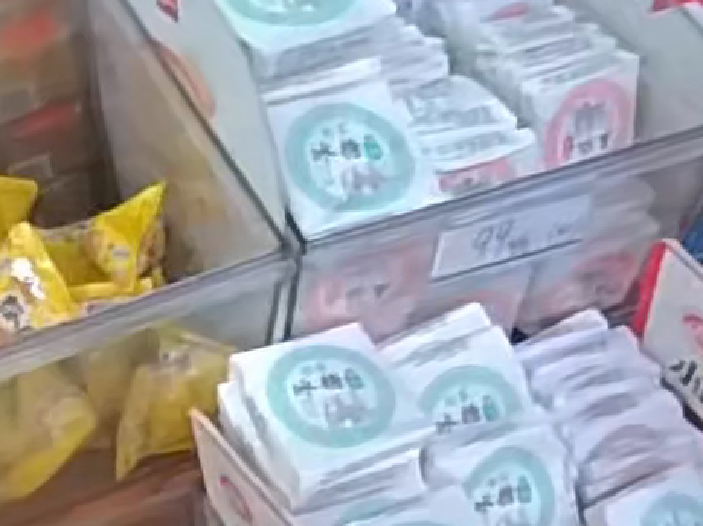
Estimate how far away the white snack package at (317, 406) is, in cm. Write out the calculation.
Edges: (241, 445), (401, 377)
Real size: about 9.3 cm
Size in pixels = sqrt((401 - 241)^2 + (445 - 377)^2) = 174 px
Focal length: about 1120 px
Distance = focal length * real size / size in pixels = 1120 * 9.3 / 174 = 59.9 cm
